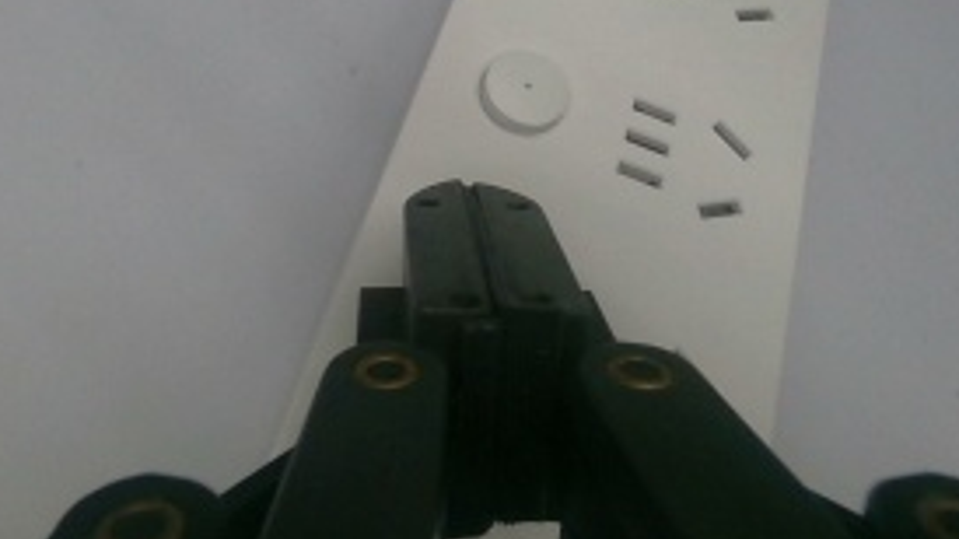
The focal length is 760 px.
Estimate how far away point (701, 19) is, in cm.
14.4
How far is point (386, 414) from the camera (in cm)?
6.5
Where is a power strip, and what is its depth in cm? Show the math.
Pixel: (614, 96)
Opposite edges: (416, 95), (805, 144)
Span in the image = √((805 - 416)² + (144 - 95)²) = 392 px
Physical span ≈ 7.1 cm
Depth = focal length · physical span / span in the image = 760 · 7.1 / 392 = 13.8 cm
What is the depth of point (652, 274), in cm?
12.2
